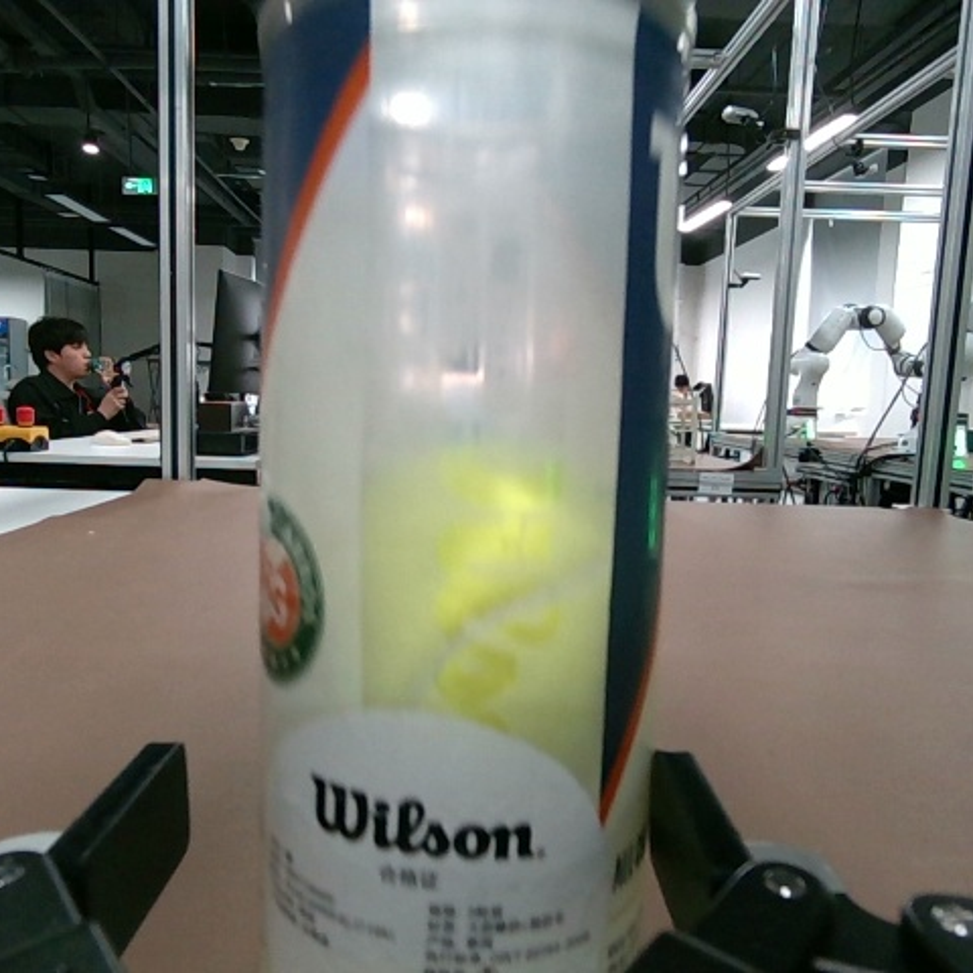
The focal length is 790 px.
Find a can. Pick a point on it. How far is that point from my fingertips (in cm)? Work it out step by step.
Where the fingertips would meet: at (418, 792), depth ≈ 16.4 cm
Can: at (473, 153), depth ≈ 10.3 cm
Ahead = object depth - fingertip depth = 10.3 - 16.4 = -6.1 cm
Right of the fingertips ≈ 1.1 cm
Down from the fingertips ≈ -10.7 cm
Distance = sqrt(ahead^2 + right^2 + down^2) = sqrt((-6.1)^2 + 1.1^2 + (-10.7)^2) = 12.4 cm
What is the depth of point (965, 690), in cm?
43.4
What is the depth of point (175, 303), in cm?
115.4
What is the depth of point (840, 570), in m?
0.74
